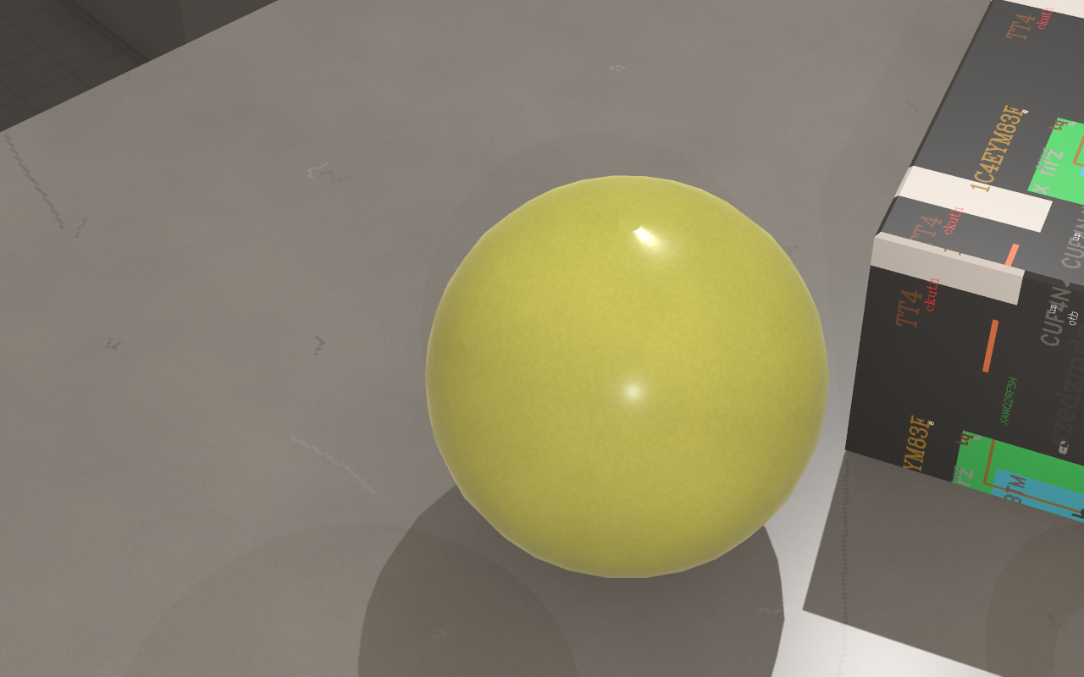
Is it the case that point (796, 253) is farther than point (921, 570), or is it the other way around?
point (796, 253)

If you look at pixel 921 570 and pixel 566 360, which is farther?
pixel 921 570

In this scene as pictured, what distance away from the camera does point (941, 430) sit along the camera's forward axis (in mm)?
343

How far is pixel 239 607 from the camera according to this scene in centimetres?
33.3

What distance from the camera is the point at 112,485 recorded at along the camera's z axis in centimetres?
35.3

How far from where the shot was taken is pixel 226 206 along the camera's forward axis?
0.409 m

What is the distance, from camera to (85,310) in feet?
1.270

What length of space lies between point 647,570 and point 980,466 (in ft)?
0.230

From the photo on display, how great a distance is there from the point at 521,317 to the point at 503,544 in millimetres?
60

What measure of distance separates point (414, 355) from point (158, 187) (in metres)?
0.077

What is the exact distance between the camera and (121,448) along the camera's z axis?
36.0 centimetres

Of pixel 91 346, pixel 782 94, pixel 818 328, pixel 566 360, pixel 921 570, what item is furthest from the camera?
pixel 782 94

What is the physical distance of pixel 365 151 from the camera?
1.384 feet

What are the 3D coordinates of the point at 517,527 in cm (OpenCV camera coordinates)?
(-0.4, 3.0, 30.9)

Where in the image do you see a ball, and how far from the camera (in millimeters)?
(627, 377), 291 millimeters

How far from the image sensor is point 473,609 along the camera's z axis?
0.332 m

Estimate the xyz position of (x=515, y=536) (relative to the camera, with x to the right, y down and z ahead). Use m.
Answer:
(-0.004, 0.032, 0.313)
